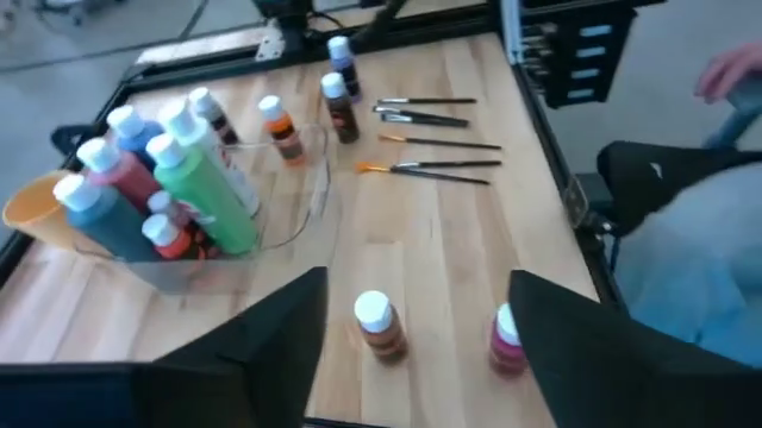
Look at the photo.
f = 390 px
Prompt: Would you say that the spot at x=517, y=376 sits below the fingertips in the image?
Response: Yes.

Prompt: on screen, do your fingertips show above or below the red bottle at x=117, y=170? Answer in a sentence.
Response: The fingertips appear below the red bottle at x=117, y=170 in the picture.

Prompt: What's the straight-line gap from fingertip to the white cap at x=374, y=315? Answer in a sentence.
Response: From the end effector fingertips to the white cap at x=374, y=315 it is 8 in.

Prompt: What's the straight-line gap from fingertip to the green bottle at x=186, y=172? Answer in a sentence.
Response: From the end effector fingertips to the green bottle at x=186, y=172 it is 13 in.

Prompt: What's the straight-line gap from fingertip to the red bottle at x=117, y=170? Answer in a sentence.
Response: From the end effector fingertips to the red bottle at x=117, y=170 it is 16 in.

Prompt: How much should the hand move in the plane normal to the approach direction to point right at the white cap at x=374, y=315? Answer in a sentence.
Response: The gripper should go 1 in to the left and 5 in down.

